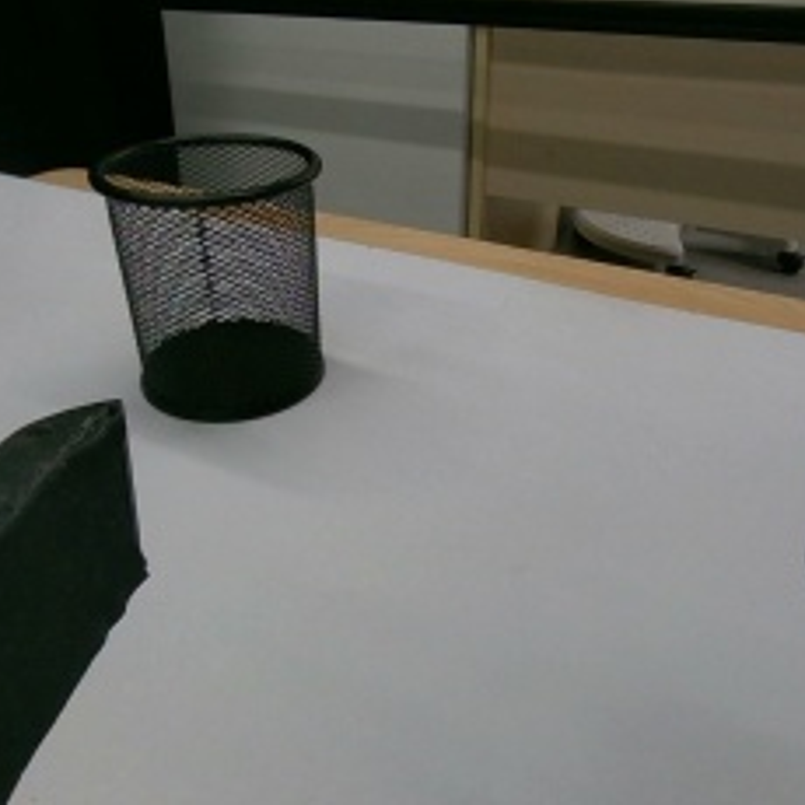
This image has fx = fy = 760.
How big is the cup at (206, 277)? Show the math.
Actual size ≈ 12.5 cm
Opposite edges: (204, 137), (209, 417)
Size in the image = √((209 - 204)² + (417 - 137)²) = 280 px
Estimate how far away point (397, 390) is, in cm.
33.9
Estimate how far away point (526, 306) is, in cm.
41.2
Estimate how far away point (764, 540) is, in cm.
25.5
